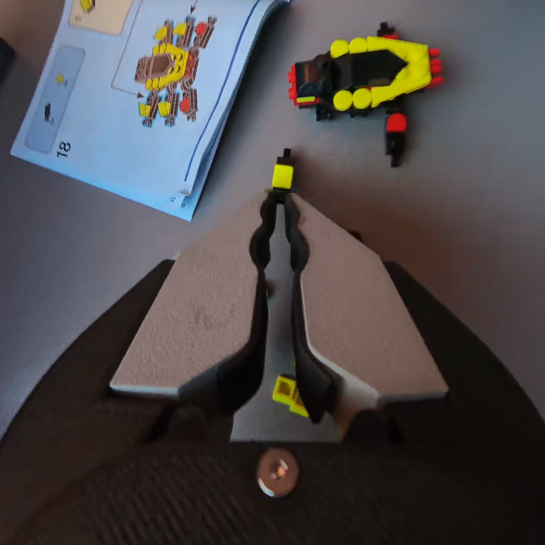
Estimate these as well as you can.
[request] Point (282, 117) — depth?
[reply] 16.2 centimeters
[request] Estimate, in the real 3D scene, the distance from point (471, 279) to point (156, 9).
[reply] 19.0 centimeters
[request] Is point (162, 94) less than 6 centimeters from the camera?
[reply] no
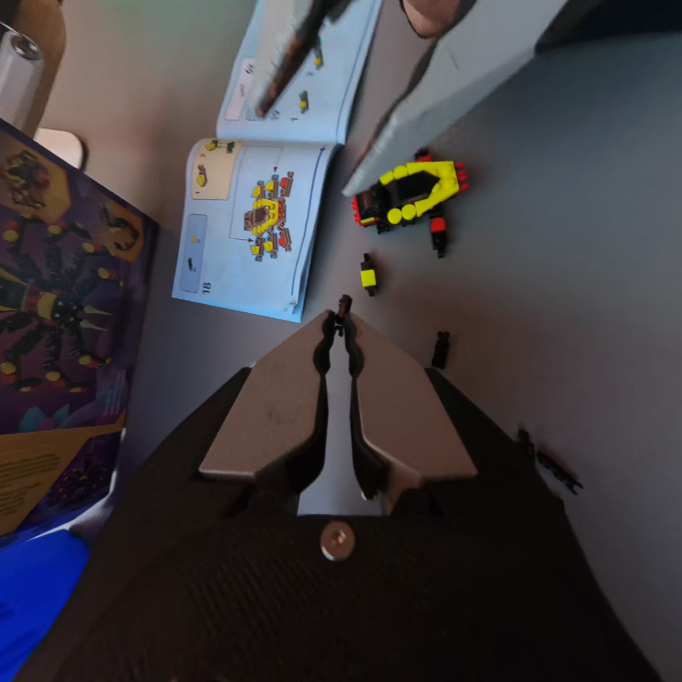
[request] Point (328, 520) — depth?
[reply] 5.3 centimeters
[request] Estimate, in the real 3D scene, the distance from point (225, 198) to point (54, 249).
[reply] 9.9 centimeters
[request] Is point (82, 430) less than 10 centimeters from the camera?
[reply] no
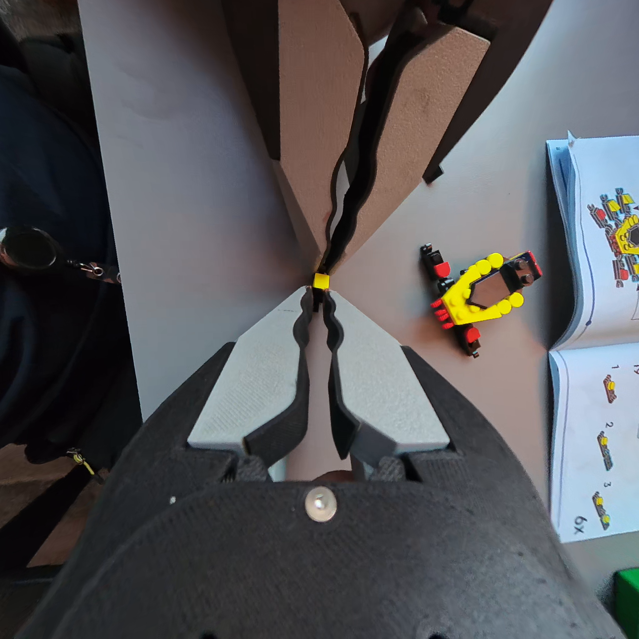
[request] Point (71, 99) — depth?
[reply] 26.5 centimeters
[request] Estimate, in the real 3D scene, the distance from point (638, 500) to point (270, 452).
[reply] 27.6 centimeters
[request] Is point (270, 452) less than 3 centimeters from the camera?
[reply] no
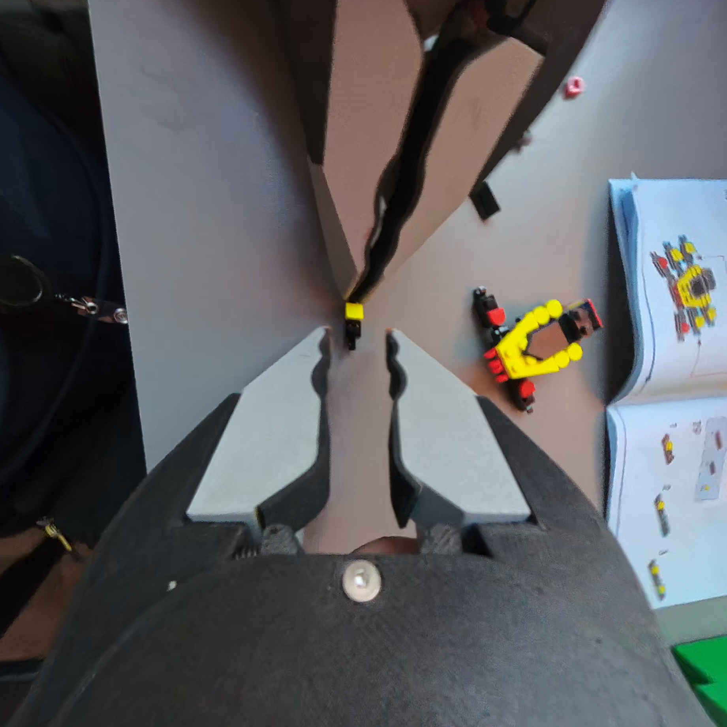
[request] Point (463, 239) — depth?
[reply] 16.8 centimeters
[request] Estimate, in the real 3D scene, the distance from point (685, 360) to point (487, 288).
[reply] 11.0 centimeters
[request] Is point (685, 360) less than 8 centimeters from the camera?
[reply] no
